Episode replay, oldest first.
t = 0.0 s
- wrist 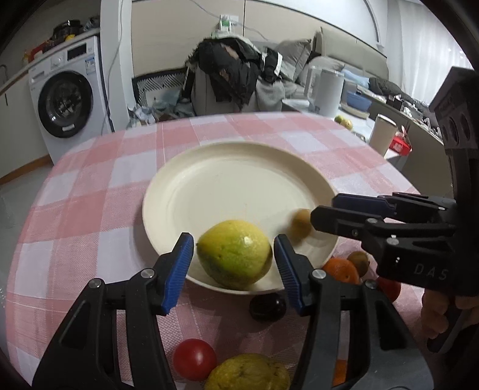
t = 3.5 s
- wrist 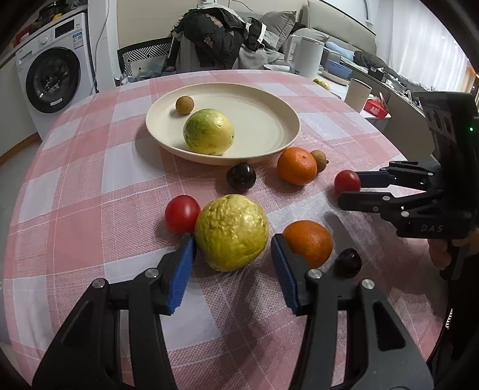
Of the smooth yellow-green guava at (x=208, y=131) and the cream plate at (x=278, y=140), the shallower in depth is the smooth yellow-green guava.
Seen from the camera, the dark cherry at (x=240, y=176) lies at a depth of 0.163 m.
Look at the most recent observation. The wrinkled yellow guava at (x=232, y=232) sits 0.104 m from the camera.
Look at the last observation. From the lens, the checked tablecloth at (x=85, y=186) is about 0.157 m away.
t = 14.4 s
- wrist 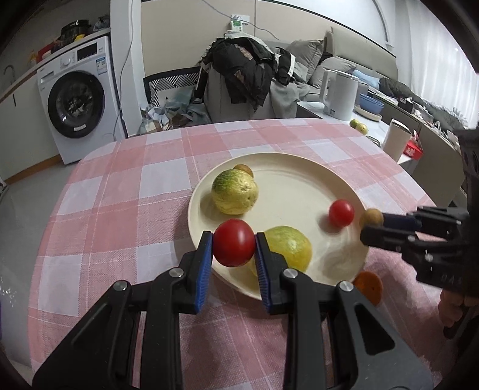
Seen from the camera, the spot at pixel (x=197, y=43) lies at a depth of 1.199 m.
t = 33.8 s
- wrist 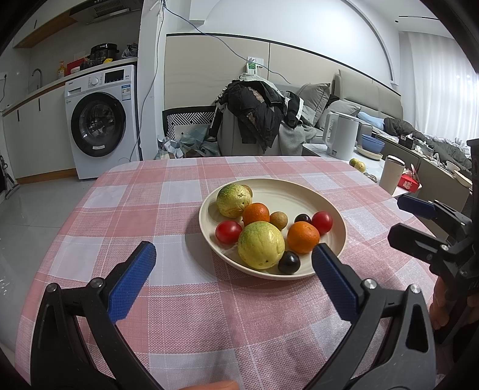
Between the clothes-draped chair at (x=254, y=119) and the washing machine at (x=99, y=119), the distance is 1.195 m.
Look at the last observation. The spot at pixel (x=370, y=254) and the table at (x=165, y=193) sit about 0.350 m from each other.
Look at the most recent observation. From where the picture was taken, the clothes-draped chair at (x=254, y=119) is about 1.021 m away.
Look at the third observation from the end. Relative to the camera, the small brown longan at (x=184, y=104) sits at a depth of 0.227 m.
